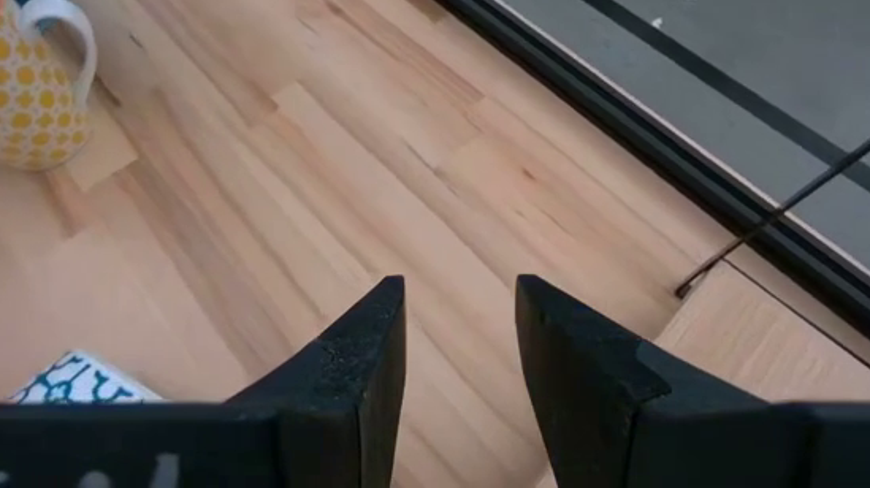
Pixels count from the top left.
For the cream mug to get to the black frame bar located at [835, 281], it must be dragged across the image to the right.
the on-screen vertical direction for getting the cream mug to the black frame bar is down
